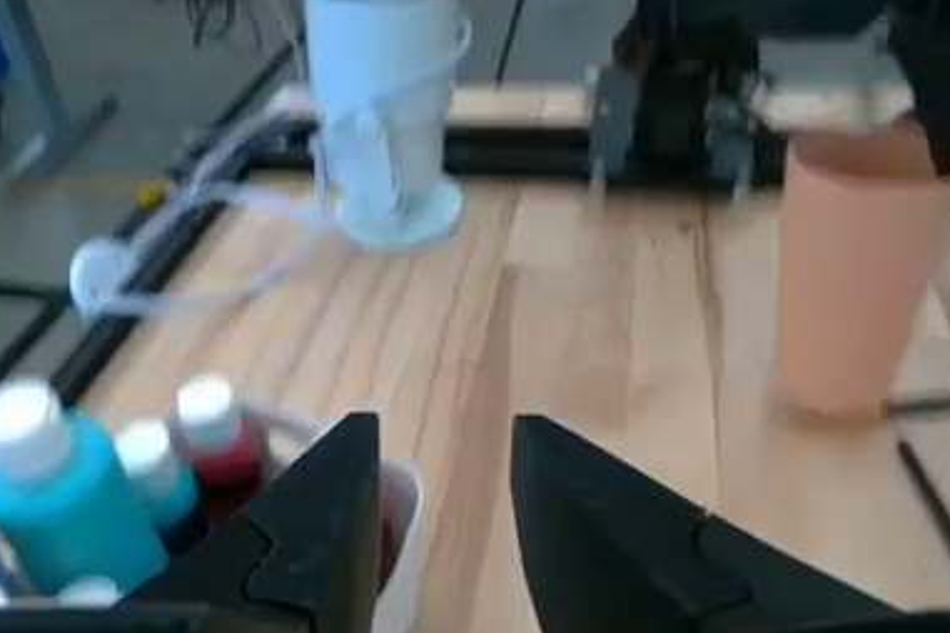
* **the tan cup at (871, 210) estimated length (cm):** 16.1
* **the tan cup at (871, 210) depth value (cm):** 36.0
